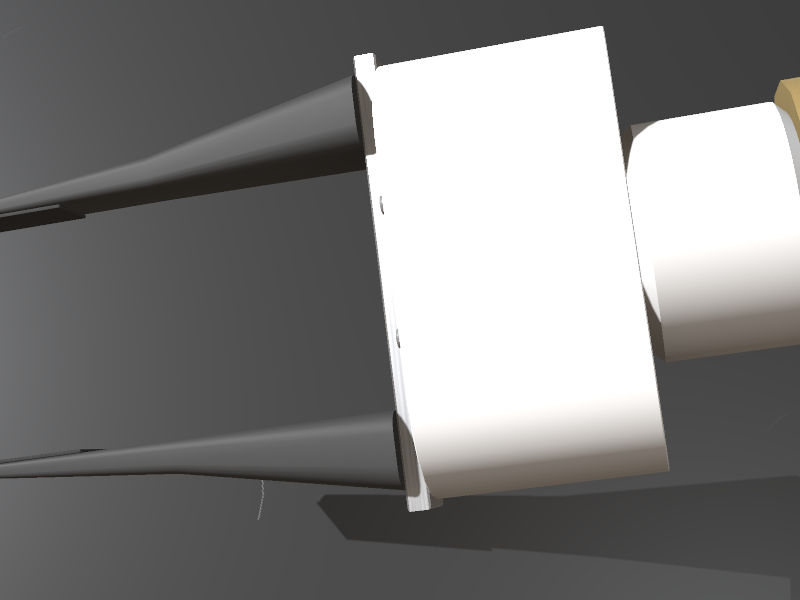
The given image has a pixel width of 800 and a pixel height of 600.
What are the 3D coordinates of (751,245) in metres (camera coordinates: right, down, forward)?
(0.080, -0.012, 0.293)

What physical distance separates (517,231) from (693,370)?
22.1 centimetres

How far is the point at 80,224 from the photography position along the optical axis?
502 mm

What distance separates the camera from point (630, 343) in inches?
11.81

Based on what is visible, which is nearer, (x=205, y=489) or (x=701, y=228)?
(x=701, y=228)

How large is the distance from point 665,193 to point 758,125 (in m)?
0.029

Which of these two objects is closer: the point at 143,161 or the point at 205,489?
the point at 143,161

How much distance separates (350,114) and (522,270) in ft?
0.205

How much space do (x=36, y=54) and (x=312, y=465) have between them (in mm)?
280

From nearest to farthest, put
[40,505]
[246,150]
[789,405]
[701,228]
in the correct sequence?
1. [701,228]
2. [246,150]
3. [40,505]
4. [789,405]

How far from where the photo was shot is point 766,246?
0.959 ft

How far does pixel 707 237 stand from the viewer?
294mm

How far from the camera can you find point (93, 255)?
49.8 centimetres

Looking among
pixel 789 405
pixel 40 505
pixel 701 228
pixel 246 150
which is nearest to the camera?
pixel 701 228

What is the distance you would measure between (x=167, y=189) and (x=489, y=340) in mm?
103

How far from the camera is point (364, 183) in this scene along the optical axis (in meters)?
0.521

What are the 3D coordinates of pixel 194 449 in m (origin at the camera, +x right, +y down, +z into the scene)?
(-0.053, 0.039, 0.333)

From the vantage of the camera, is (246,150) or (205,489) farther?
(205,489)

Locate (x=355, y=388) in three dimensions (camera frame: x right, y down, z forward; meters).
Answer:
(-0.017, 0.034, 0.489)

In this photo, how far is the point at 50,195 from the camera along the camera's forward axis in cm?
35.0

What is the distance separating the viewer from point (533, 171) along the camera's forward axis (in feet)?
1.014

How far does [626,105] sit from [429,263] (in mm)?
263

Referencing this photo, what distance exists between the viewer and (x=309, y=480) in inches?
12.78
